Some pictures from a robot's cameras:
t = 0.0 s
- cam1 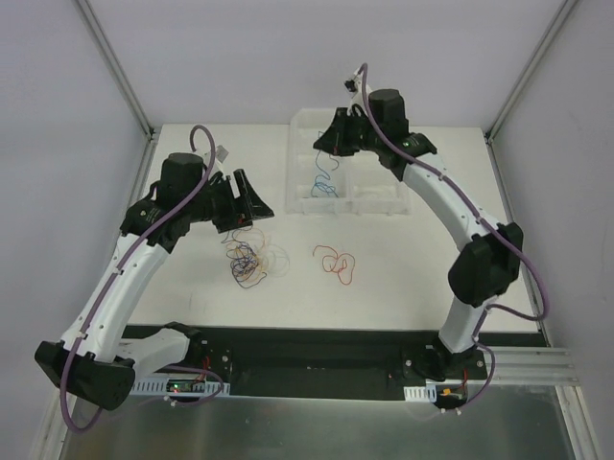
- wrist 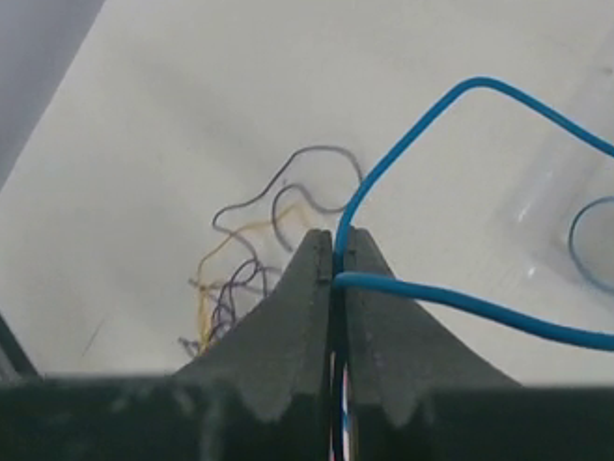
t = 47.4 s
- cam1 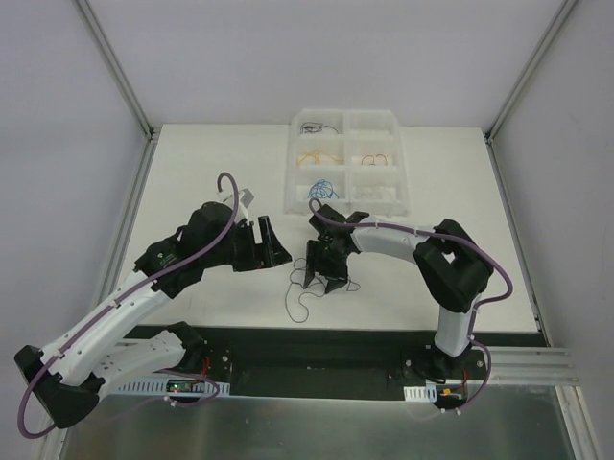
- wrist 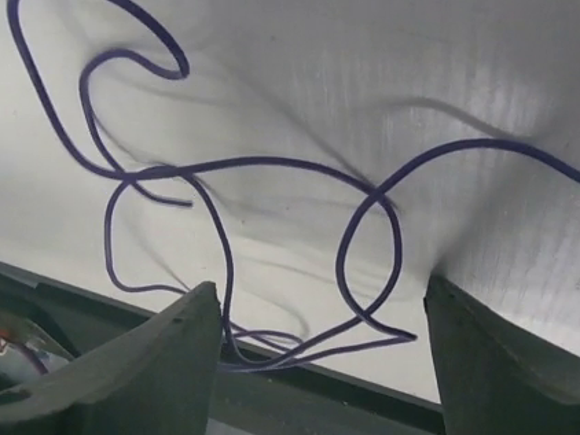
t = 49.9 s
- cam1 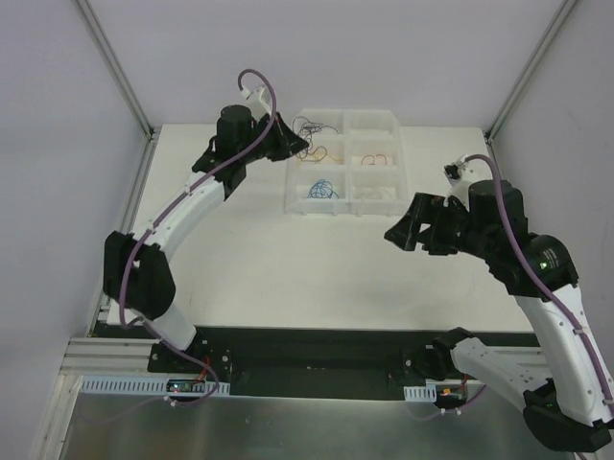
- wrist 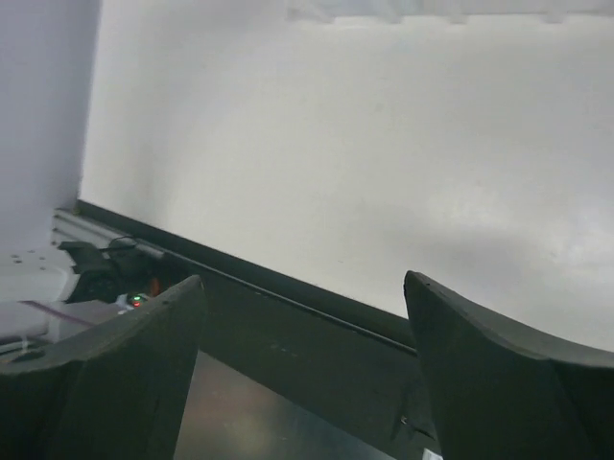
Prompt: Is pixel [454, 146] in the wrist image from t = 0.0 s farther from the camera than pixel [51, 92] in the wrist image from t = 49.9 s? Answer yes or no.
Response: No

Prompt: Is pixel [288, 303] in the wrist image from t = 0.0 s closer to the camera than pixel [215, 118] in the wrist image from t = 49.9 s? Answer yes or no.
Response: Yes

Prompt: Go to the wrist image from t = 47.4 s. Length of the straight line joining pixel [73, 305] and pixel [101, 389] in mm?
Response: 250

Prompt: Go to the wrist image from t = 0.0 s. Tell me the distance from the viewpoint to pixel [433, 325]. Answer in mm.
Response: 96

